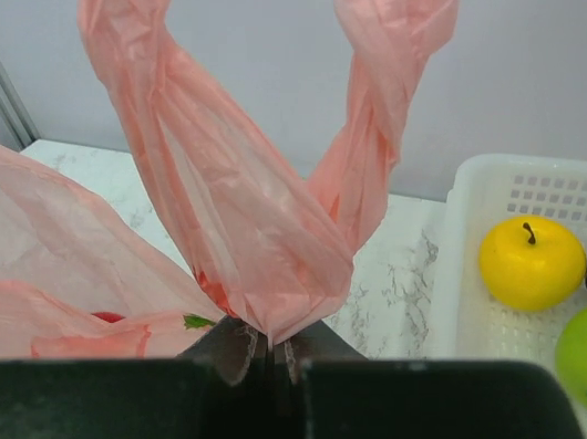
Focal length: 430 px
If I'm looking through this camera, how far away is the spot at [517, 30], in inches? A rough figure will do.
roughly 15 inches
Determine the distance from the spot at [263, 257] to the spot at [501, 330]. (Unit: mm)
roughly 354 millimeters
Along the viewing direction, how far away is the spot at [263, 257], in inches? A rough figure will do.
roughly 3 inches
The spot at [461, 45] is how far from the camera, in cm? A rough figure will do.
roughly 42 centimeters
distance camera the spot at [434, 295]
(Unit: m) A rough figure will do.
roughly 0.29 meters
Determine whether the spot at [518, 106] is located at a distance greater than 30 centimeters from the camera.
yes
